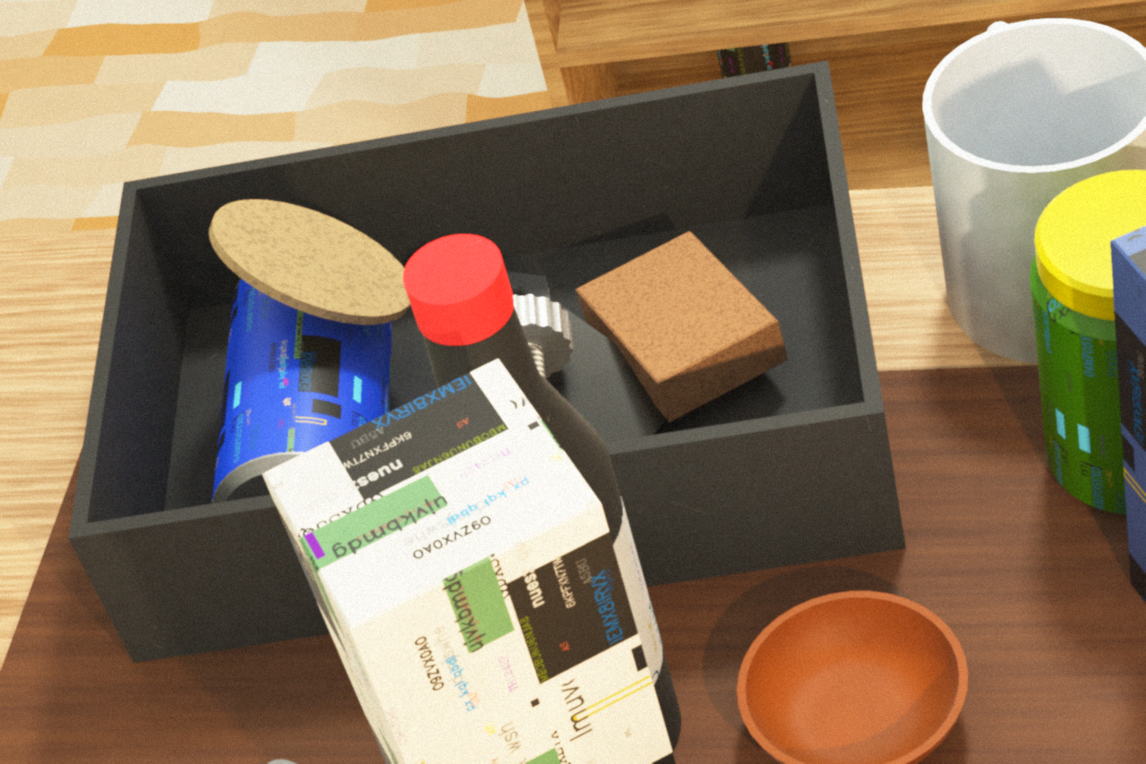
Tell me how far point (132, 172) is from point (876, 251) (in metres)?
1.803

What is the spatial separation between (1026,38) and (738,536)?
0.755 feet

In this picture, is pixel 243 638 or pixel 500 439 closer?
pixel 500 439

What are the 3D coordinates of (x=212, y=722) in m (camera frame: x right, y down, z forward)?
(-0.135, 0.128, 0.933)

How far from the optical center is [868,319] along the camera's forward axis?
2.971ft

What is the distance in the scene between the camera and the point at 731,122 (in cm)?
102.7

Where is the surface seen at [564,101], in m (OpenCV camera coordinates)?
(-0.008, -0.265, 2.345)

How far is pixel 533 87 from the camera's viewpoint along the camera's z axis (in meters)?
2.693

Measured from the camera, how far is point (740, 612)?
91.9 centimetres

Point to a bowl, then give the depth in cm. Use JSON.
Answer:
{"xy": [852, 682], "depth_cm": 88.2}

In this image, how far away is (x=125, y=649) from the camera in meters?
0.967

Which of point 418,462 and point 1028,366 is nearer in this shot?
point 418,462

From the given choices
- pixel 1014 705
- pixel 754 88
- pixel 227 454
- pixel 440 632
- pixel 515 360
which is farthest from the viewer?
pixel 754 88

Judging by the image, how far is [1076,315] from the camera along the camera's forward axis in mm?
851

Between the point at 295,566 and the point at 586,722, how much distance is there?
0.241m

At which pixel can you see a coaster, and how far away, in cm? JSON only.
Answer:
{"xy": [310, 261], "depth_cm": 98.1}

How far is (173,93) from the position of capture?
2815 millimetres

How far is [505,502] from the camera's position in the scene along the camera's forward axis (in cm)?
66.3

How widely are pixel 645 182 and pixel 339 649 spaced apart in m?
0.370
